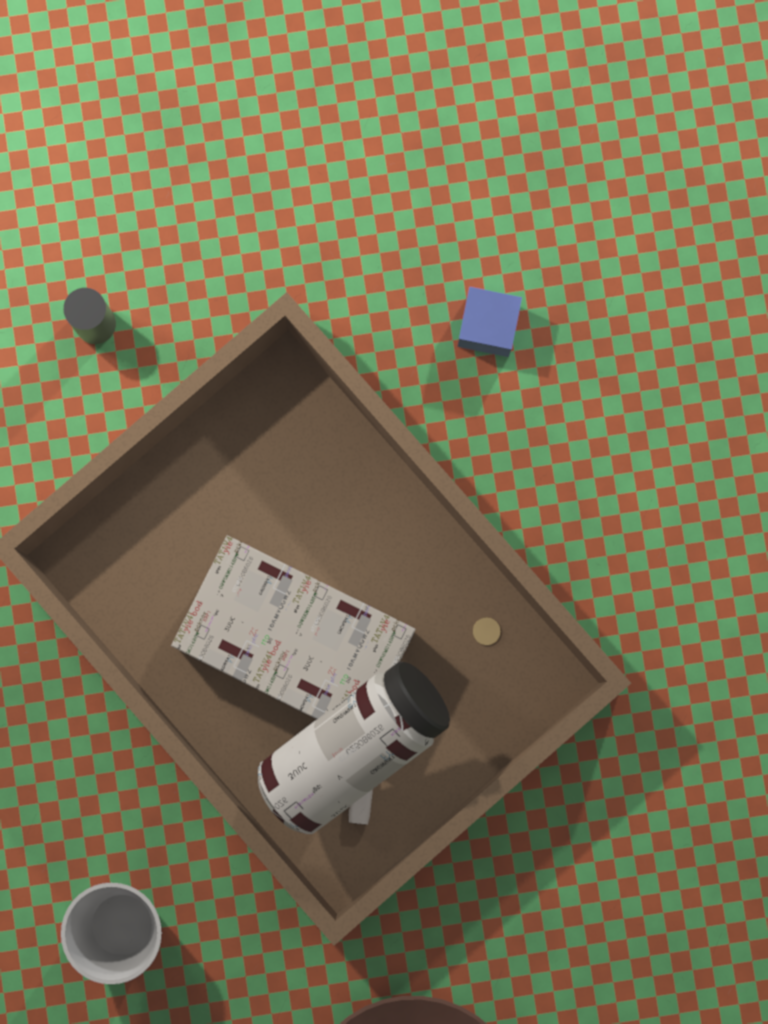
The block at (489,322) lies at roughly 194 cm from the camera.
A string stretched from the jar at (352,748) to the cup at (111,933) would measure 27 cm.
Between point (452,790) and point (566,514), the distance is 24 cm.
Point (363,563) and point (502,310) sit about 23 cm from each other.
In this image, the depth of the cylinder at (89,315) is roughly 190 cm.
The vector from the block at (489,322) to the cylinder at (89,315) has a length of 31 cm.
